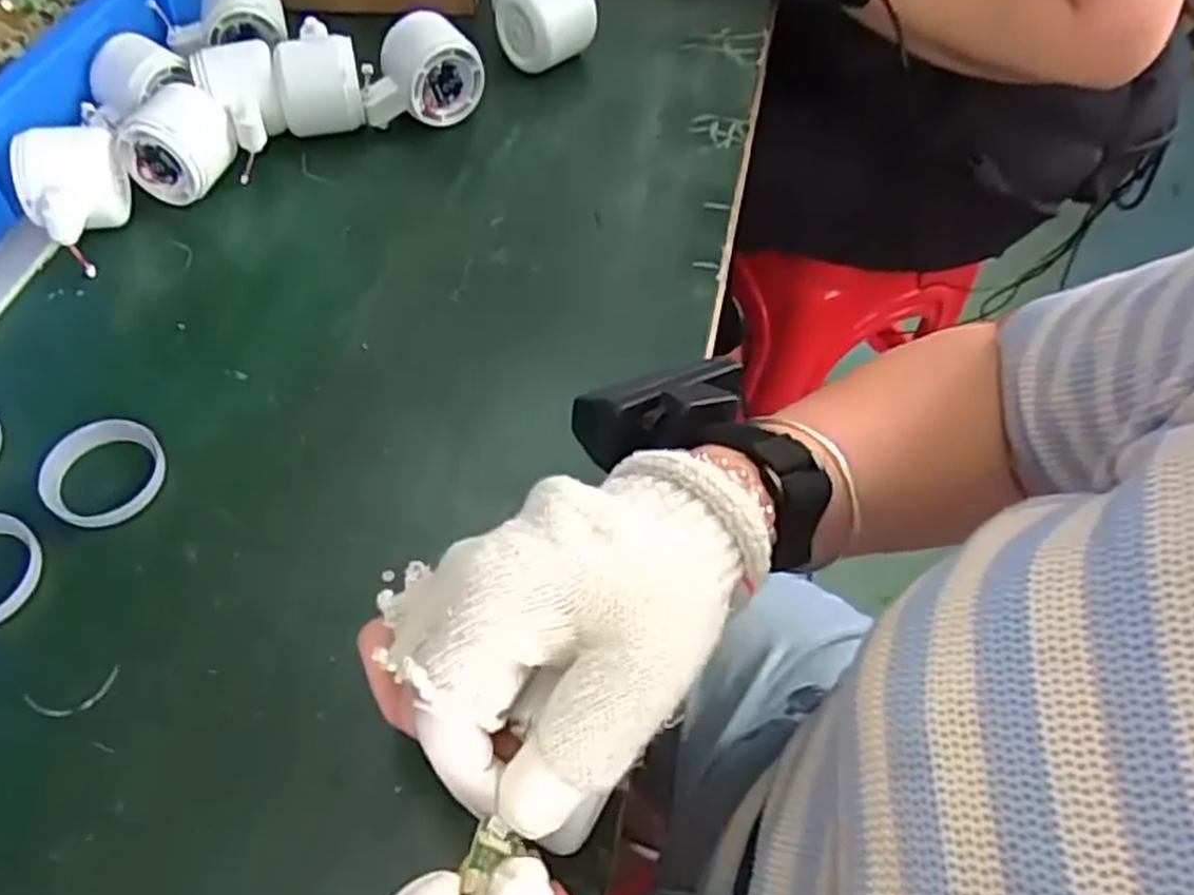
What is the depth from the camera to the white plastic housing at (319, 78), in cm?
55.0
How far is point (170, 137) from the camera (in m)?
0.493
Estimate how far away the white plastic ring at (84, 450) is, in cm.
40.7
